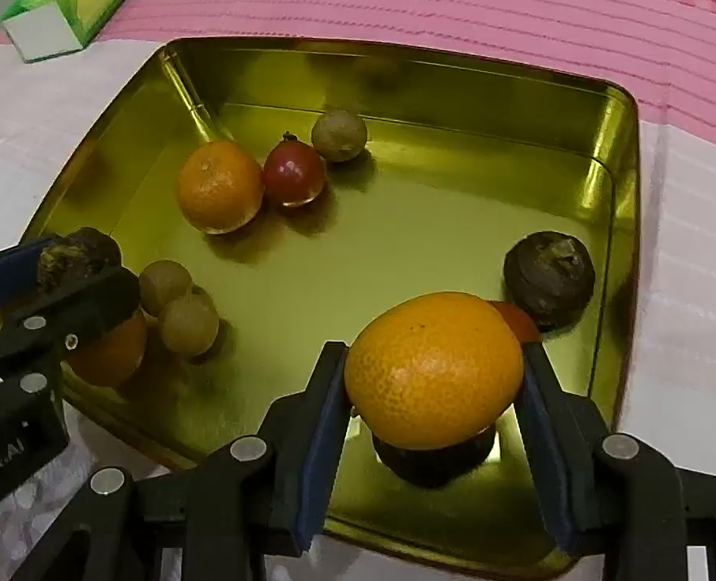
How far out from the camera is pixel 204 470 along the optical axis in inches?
3.11

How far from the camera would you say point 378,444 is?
0.538 ft

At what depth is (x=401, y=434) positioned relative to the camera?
0.329 ft

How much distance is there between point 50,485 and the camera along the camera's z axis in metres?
0.181

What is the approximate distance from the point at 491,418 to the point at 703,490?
48mm

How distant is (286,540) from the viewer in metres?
0.071

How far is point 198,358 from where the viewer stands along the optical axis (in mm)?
196

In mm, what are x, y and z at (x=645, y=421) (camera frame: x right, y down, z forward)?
(100, 50, 148)

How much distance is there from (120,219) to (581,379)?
23.1cm

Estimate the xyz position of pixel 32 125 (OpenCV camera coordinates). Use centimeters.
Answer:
(-26.3, -11.7, 30.6)

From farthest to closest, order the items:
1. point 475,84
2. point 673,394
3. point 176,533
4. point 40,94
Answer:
1. point 40,94
2. point 475,84
3. point 673,394
4. point 176,533

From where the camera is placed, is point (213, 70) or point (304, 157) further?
point (213, 70)

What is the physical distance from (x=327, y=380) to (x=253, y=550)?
1.82 inches

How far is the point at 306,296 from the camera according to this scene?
199mm

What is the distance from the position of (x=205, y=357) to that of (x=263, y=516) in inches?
5.16

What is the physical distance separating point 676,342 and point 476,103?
13.1 centimetres

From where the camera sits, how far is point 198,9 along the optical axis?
0.322 meters

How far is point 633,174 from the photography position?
140 mm

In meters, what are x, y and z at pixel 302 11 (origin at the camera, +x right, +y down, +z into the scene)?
(-0.044, -0.187, 0.293)

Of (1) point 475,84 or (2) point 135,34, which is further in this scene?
(2) point 135,34

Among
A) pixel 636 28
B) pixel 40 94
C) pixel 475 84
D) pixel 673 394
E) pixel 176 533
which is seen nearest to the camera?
pixel 176 533

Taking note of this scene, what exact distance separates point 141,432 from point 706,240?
254 millimetres
